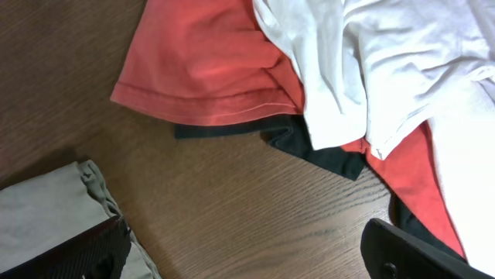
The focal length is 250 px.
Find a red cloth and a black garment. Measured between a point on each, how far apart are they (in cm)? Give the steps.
Red cloth: at (209, 76), depth ≈ 19.6 cm
Black garment: at (284, 129), depth ≈ 19.3 cm
Offset in the image plane ≈ 7.1 cm
Depth offset = 19.6 - 19.3 = 0.3 cm
Total distance = √(offset in the image plane² + depth offset²) = √(7.1² + 0.3²) = 7.1 cm
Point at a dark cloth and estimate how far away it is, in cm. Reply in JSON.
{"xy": [406, 221], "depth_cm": 20.6}
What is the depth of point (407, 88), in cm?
17.5
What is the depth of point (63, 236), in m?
0.21
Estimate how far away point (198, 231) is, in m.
0.21
